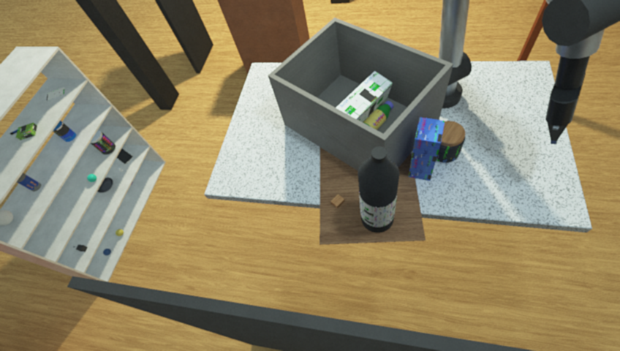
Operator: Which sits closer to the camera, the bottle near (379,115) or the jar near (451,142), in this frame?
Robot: jar
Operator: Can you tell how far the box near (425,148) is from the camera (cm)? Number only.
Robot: 84.1
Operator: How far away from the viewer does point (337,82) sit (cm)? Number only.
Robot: 121.3
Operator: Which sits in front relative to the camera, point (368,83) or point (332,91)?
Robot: point (368,83)
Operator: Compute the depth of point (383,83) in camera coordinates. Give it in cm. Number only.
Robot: 100.6
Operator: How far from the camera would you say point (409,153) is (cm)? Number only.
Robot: 100.9
